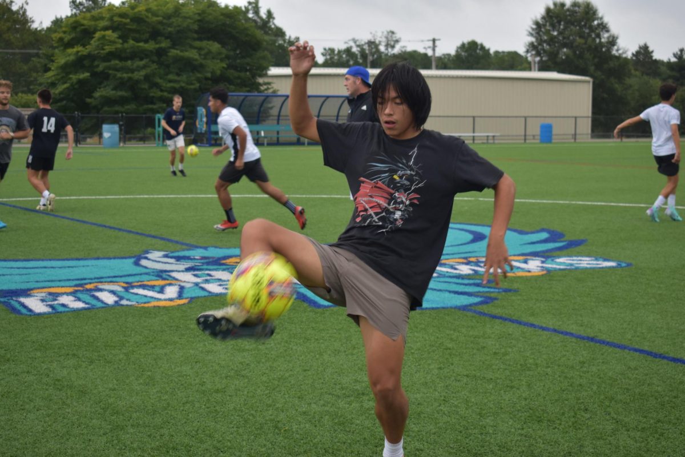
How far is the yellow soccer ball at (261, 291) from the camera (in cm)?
325.8
